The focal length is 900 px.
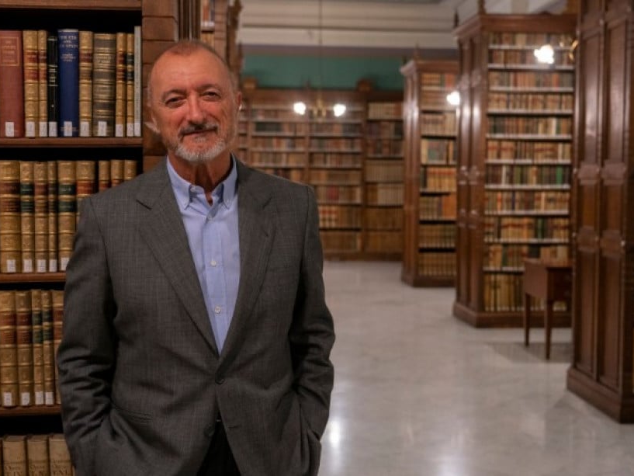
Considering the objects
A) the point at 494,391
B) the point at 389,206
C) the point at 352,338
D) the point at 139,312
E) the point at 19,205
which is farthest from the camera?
the point at 389,206

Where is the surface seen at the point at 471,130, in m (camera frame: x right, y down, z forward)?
(1.62, -1.13, 9.42)

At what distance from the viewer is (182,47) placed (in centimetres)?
195

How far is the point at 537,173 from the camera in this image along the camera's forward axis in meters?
9.41

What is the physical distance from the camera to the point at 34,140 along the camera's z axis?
2.66 meters

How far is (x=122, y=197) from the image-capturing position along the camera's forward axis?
198cm

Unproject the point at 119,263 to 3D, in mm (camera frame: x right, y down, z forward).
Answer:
(-420, 55, 1911)

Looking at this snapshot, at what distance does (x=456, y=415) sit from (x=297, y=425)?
384 centimetres

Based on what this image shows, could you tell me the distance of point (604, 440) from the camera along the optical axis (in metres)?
5.10

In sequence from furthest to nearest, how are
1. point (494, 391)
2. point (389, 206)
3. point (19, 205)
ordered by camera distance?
point (389, 206) → point (494, 391) → point (19, 205)

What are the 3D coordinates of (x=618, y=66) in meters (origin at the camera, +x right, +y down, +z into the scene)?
(1.87, -1.06, 5.57)

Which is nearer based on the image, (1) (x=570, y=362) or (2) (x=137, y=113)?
(2) (x=137, y=113)

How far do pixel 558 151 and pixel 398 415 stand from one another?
15.6 feet

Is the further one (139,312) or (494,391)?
(494,391)

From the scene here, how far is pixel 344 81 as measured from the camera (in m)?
16.3

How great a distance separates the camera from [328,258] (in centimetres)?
1599

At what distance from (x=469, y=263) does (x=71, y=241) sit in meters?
7.19

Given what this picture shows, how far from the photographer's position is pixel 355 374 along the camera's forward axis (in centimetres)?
684

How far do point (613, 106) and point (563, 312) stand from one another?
3885 mm

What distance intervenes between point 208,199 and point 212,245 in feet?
0.39

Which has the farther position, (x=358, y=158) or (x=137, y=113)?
(x=358, y=158)

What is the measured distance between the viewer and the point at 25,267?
2696mm

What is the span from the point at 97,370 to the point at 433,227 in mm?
10590
